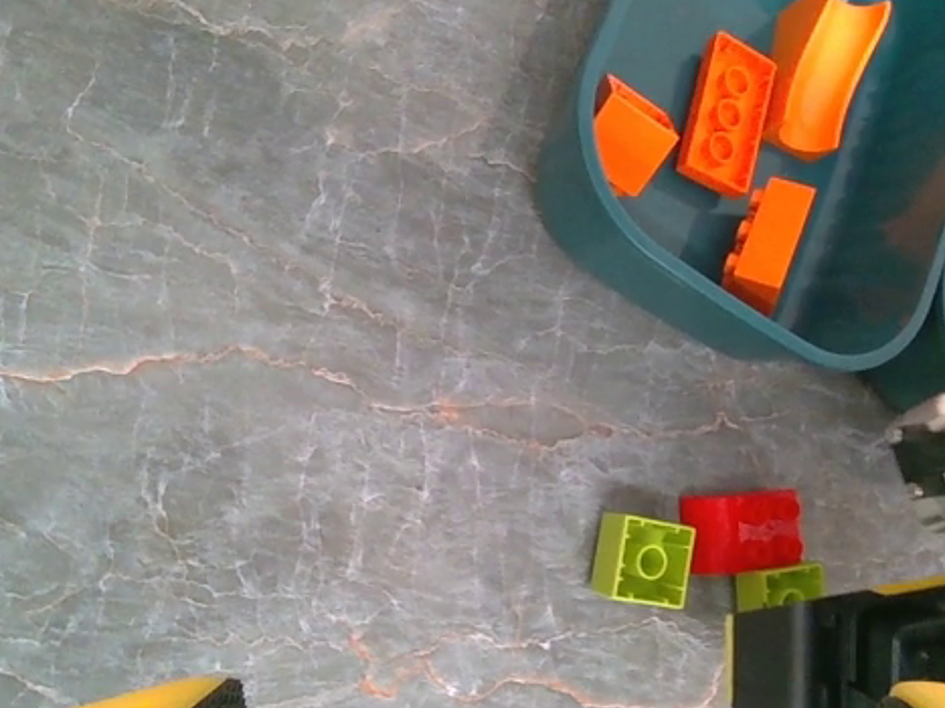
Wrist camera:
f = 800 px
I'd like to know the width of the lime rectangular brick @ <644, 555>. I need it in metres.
0.037
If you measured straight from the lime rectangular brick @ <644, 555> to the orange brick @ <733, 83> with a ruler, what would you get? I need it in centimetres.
20.5
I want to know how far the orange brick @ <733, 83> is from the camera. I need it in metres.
0.341
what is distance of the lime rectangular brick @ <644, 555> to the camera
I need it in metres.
0.311
